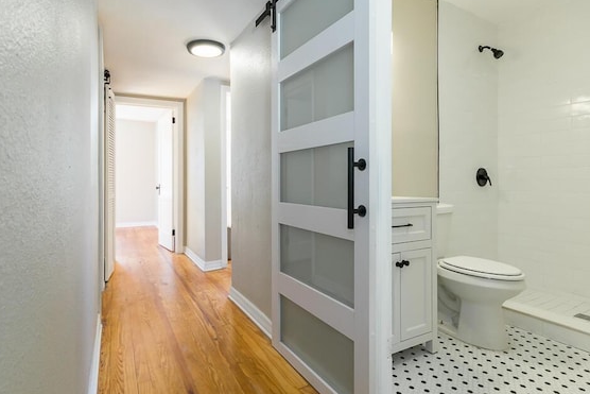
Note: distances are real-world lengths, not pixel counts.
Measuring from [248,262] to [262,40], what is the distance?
1.66 meters

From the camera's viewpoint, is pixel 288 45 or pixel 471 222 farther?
pixel 471 222

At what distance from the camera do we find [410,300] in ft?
6.01

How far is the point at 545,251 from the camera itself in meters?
2.80

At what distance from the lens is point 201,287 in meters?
3.19

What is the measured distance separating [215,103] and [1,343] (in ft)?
12.4

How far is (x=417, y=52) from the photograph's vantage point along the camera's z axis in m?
2.48

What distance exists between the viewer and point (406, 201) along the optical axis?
70.8 inches

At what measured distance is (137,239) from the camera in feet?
19.0

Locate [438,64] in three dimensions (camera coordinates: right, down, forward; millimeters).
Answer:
(1146, -1057, 2610)

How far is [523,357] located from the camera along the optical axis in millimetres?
1908

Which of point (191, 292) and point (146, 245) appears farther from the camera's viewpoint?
point (146, 245)

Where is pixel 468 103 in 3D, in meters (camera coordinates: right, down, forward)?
(1.51, -0.81, 2.84)

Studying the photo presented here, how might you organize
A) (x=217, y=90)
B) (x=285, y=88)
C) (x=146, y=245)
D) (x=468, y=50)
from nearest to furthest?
1. (x=285, y=88)
2. (x=468, y=50)
3. (x=217, y=90)
4. (x=146, y=245)

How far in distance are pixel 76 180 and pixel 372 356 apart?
48.9 inches

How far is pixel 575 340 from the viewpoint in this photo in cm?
203

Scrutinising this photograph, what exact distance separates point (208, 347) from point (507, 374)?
1713 mm

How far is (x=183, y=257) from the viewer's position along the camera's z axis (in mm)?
4405

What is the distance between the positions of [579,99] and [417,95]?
1405mm

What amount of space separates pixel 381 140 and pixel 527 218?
2.32m

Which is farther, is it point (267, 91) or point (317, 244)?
point (267, 91)

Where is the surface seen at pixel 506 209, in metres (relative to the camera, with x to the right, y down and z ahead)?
(1.97, 0.12, 3.02)

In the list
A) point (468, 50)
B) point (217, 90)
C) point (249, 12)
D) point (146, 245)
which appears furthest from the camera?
point (146, 245)
